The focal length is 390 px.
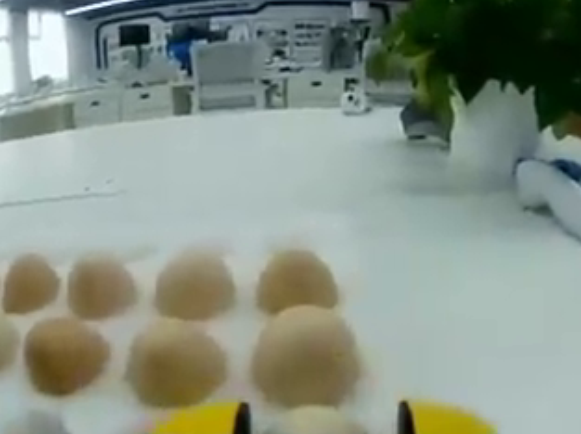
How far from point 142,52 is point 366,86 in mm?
4105

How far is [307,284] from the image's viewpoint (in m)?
0.173

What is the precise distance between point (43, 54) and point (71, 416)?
22.790 feet

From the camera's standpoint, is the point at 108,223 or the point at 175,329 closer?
the point at 175,329

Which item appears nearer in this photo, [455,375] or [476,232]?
[455,375]

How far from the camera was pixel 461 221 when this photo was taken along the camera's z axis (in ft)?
1.091

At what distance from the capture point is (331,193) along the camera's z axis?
409mm

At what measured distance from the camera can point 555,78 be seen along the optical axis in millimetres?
346

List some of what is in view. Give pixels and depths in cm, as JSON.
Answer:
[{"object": "potted plant", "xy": [507, 43], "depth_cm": 34.8}, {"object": "white tray", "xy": [238, 362], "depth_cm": 14.4}]

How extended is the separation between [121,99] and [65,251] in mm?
2485

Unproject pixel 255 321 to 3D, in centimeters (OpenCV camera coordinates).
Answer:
(-1.6, 4.7, 16.9)

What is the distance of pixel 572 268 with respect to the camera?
0.246 meters

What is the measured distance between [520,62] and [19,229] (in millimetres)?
586

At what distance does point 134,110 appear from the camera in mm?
2464

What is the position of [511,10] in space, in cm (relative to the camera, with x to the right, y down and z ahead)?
(23.4, -22.9, 33.0)

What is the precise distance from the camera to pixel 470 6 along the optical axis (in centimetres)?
34.9

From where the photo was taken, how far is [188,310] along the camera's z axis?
0.174 metres

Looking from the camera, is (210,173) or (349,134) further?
(349,134)
